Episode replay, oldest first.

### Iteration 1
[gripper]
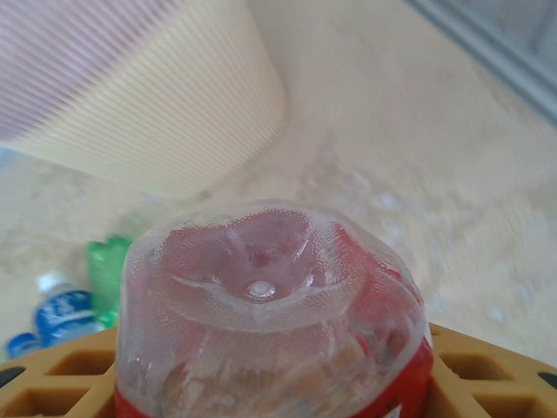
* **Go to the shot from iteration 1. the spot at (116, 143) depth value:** 0.23 meters

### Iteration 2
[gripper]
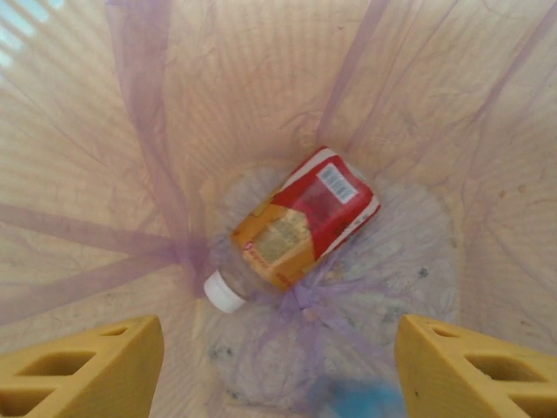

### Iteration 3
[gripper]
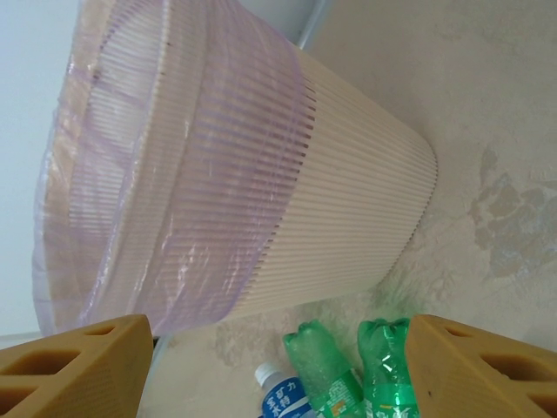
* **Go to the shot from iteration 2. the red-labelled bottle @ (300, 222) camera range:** 0.21 meters
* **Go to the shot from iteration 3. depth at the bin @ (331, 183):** 0.24 meters
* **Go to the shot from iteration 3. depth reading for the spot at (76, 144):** 0.34 meters
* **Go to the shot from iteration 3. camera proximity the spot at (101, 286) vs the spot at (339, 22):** The spot at (101, 286)
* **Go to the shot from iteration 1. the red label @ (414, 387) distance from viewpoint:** 0.06 meters
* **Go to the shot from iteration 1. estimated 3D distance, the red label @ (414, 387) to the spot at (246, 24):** 0.26 meters
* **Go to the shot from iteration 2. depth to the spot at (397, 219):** 0.27 meters
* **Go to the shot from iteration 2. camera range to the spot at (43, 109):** 0.11 meters
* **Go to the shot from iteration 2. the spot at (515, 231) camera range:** 0.19 meters
